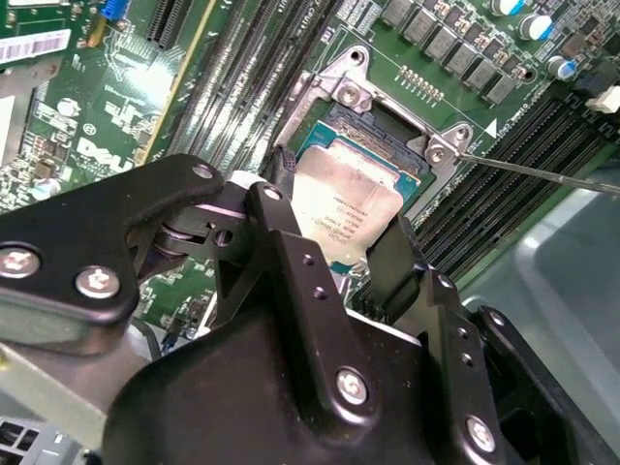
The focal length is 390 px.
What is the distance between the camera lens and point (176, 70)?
156 mm

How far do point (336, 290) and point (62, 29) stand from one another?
0.12 m

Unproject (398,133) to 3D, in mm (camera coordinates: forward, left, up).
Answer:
(167, -39, 42)

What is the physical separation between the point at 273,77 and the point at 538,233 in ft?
0.48

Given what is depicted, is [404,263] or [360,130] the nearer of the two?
[404,263]

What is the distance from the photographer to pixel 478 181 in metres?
0.17

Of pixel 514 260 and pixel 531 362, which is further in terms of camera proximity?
pixel 514 260

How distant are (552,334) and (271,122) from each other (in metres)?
0.15

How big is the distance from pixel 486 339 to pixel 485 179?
0.09m

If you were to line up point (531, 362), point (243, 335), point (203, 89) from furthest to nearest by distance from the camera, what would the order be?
point (203, 89)
point (531, 362)
point (243, 335)

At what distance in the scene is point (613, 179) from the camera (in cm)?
16.8

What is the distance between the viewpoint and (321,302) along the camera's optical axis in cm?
7.8

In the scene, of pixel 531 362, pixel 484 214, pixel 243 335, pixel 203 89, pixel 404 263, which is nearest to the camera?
pixel 243 335

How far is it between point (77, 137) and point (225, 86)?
74mm

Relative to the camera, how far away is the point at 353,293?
215 millimetres

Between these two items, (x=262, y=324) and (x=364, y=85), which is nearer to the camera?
(x=262, y=324)

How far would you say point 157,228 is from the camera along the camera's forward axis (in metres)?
0.09

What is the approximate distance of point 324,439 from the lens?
6.0 centimetres

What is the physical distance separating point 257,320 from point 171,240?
1.63 inches

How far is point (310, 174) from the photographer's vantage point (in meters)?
0.14

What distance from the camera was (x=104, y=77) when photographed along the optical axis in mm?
157

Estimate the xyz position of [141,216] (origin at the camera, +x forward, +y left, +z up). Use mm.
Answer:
(82, 36, 3)

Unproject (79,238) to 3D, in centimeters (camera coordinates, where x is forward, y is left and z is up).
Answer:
(6.8, 4.1, -0.2)
